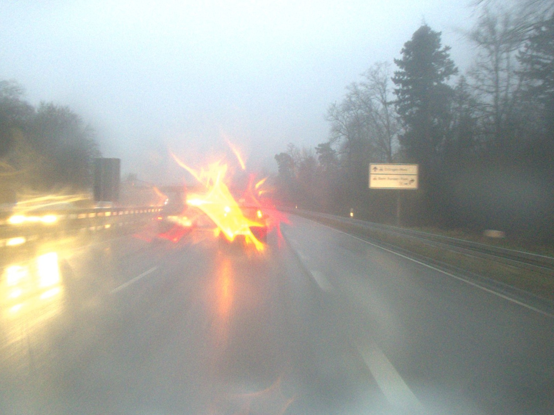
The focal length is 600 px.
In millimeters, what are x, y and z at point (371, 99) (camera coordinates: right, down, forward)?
(6807, -7385, 42841)

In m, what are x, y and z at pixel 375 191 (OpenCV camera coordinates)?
(7.13, -1.13, 43.30)

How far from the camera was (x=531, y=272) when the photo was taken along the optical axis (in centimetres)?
1163

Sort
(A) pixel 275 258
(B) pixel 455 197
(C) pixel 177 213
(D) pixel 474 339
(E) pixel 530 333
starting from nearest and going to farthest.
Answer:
1. (D) pixel 474 339
2. (E) pixel 530 333
3. (A) pixel 275 258
4. (C) pixel 177 213
5. (B) pixel 455 197

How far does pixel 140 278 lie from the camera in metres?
11.9

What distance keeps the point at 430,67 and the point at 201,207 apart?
2204cm

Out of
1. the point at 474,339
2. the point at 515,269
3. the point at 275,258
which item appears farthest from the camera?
the point at 275,258

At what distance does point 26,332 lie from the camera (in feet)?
23.1

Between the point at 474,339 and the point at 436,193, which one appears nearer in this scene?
the point at 474,339

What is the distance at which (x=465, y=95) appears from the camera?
1644 inches

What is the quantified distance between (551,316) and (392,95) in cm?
3515

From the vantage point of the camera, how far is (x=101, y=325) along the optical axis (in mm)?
7277

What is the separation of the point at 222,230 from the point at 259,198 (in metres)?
1.55

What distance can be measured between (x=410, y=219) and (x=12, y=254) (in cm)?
3190

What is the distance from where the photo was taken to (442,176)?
4275 cm

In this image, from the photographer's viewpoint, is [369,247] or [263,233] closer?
[263,233]

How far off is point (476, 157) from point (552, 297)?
32.9m

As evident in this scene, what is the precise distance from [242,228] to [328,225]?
25.2 meters

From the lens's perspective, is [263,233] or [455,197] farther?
[455,197]

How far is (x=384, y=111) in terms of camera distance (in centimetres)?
4288

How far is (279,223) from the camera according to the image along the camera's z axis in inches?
750

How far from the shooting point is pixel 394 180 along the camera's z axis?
43203 mm

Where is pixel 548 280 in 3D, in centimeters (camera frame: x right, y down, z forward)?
(545, 139, 1210)
